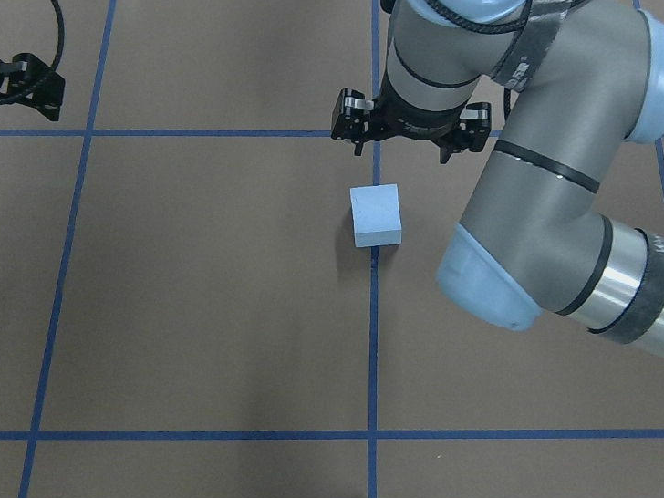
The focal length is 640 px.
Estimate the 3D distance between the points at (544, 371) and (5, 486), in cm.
64.7
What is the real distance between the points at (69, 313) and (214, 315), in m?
0.180
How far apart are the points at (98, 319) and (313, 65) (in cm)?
45.3
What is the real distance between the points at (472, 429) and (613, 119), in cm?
48.4
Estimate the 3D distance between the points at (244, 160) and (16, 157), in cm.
31.7
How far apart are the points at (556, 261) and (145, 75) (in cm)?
73.6
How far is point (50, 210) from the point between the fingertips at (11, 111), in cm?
22.9
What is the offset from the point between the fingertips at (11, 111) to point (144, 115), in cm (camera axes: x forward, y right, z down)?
24.4, 4.4, -3.2
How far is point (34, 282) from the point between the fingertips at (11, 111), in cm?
26.1
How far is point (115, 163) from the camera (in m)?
0.881
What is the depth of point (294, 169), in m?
0.878
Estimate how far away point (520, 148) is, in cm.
40.8
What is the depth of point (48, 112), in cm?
63.7
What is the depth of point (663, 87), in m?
0.391
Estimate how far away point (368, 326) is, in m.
0.801
